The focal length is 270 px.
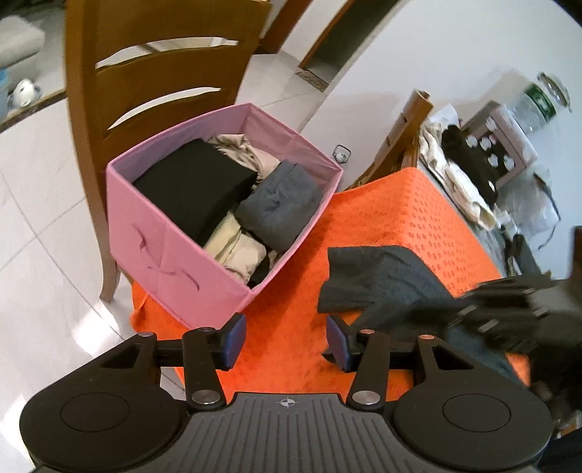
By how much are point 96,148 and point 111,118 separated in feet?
0.160

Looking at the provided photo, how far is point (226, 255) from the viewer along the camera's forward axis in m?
0.441

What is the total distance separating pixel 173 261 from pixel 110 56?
0.960 feet

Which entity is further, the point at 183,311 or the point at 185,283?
the point at 183,311

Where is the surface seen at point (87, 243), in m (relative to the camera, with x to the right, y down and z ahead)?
(-0.717, -0.032, 0.787)

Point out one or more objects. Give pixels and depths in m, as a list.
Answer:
- orange cloth (400, 211): 0.429 m
- pink fabric box (163, 247): 0.336 m
- wooden chair (146, 72): 0.308 m
- small grey appliance (505, 145): 0.752 m
- dark grey garment (382, 279): 0.300 m

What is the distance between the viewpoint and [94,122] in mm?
262

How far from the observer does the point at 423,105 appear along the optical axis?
0.657 m

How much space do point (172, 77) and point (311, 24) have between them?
3265mm

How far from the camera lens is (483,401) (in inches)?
1.86

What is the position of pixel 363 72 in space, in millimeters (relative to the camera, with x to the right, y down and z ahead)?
(359, -846, 1046)

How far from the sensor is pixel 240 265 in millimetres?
424

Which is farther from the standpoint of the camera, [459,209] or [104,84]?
[459,209]

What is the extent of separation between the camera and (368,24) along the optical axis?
2.379 metres

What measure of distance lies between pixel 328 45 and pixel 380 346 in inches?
149.95

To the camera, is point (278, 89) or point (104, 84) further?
point (278, 89)

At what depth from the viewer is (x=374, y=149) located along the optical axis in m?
1.261

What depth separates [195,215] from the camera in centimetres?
37.1
